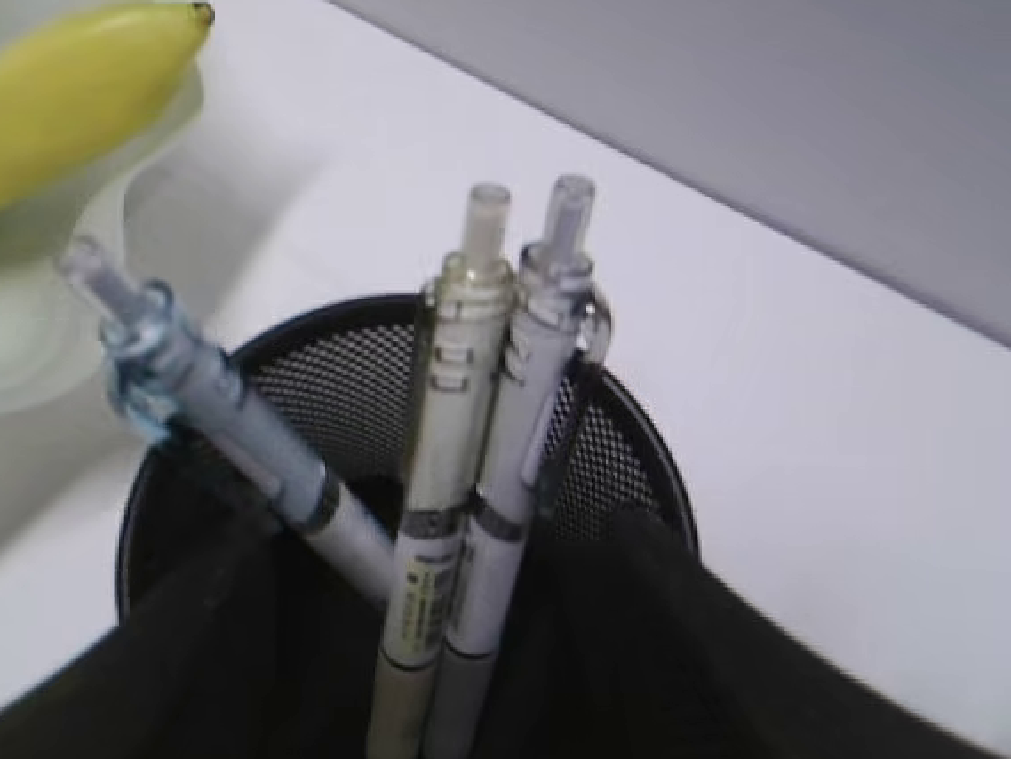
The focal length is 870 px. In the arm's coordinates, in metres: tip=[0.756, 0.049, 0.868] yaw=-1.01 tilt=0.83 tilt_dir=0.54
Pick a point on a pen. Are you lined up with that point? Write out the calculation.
Pen: pixel (468, 303)
Going straight down, the gripper lands at: (430, 608)
Error right in the image ≈ 0.004 m
Error up in the image ≈ 0.034 m
Image right, in the arm's axes = (cos(yaw), sin(yaw)) = (cos(-1.01), sin(-1.01)) = (0.532, -0.847)
Image up, in the arm's axes = (-sin(yaw), cos(yaw)) = (0.847, 0.532)
Move = error right × image right + error up × image up = 0.004 × (0.532, -0.847) + 0.034 × (0.847, 0.532) = (0.031, 0.015) m
New position = tip + move = (0.756, 0.049) + (0.031, 0.015) = (0.787, 0.064) m
Distance to move = √(0.031² + 0.015²) = 0.034 m
Lined up (within 0.02 m)? 0.034 ≥ 0.02, so no
